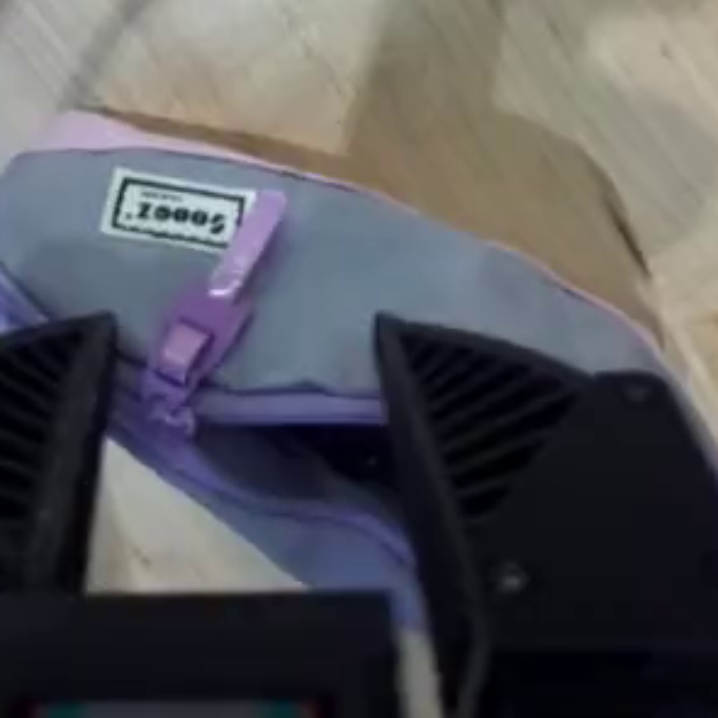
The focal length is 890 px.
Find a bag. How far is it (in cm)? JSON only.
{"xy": [242, 256], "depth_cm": 22.1}
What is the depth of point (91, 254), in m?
0.226
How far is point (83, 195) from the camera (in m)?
0.239
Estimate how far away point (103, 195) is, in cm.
23.8
